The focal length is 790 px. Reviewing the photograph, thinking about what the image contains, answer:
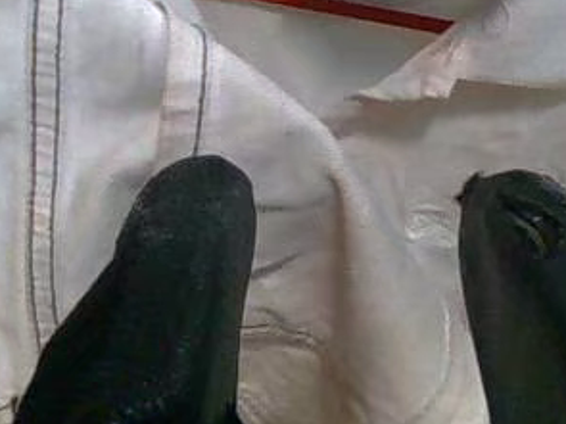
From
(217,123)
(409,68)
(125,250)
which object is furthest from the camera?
(409,68)

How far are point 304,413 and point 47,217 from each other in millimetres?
122

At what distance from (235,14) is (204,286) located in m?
0.272

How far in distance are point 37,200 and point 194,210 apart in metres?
0.140

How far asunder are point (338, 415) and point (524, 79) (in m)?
0.132

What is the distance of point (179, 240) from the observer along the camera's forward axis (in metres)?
0.078

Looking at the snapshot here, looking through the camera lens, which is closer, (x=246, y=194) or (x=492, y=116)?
(x=246, y=194)

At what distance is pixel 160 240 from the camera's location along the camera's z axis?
7.8 cm

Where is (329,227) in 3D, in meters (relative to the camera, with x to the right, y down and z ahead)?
(0.013, 0.004, 0.216)

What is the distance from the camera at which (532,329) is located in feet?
0.250

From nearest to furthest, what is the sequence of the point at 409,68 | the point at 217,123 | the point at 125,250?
the point at 125,250 < the point at 217,123 < the point at 409,68

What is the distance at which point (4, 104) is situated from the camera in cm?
19.8

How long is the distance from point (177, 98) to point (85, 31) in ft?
0.094

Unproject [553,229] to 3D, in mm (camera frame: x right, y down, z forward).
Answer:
(28, 2, 81)

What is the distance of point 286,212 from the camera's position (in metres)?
0.214

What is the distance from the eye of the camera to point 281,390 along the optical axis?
27.9 cm

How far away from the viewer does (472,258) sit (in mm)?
97

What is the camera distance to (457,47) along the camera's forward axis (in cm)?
26.8

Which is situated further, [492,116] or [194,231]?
[492,116]

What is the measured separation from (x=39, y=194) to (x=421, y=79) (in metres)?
0.142

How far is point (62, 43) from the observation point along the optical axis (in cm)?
19.4

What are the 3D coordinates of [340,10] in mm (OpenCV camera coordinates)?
(23, -82, 311)

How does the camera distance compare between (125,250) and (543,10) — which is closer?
(125,250)
